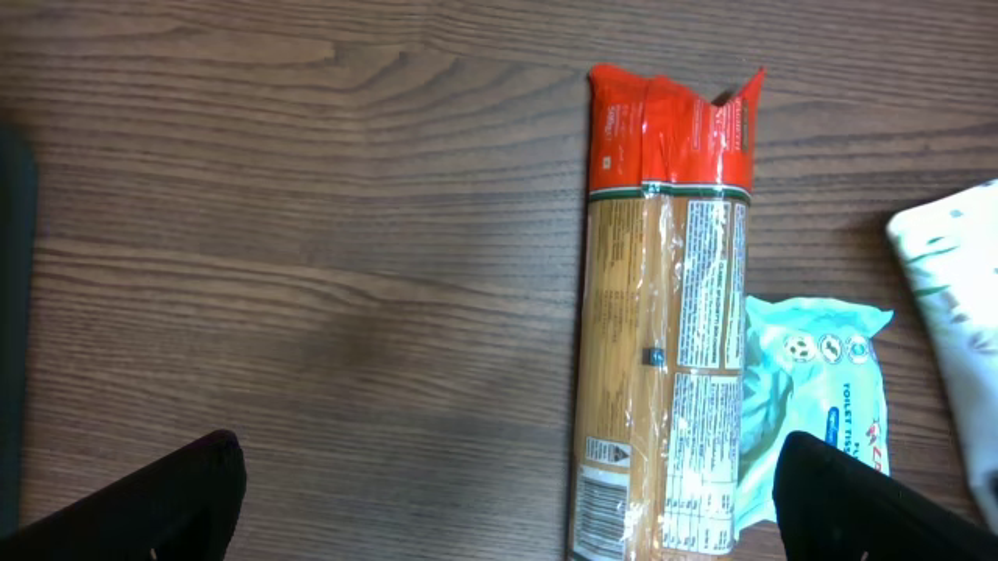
how far forward along the gripper's pointing direction is the teal packet relative to the finger tips
Options: 12.5 cm | 18.4 cm
Answer:
12.5 cm
Is the teal packet to your left, gripper-wise?
Options: No | Yes
Answer:
No
